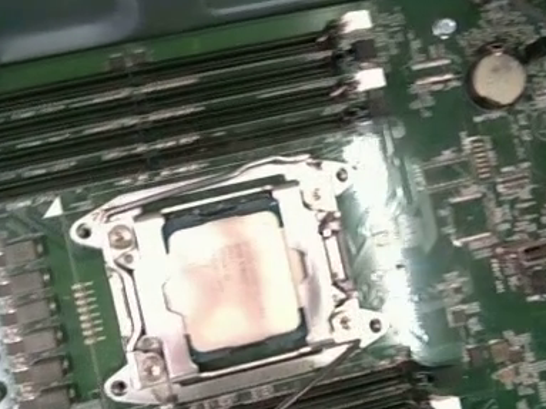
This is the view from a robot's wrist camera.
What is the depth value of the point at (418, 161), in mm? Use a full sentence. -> The camera is separated from the point at (418, 161) by 216 mm.
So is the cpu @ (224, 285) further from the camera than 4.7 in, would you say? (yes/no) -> Yes
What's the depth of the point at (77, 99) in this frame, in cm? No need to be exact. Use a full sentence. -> The camera is separated from the point at (77, 99) by 19 cm.
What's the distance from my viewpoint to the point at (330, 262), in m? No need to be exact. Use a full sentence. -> In camera coordinates, the point at (330, 262) has a depth of 0.20 m.
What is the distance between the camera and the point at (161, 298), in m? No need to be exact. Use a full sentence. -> From the viewpoint of this photo, the point at (161, 298) is 0.19 m away.
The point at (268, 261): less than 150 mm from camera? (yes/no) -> No
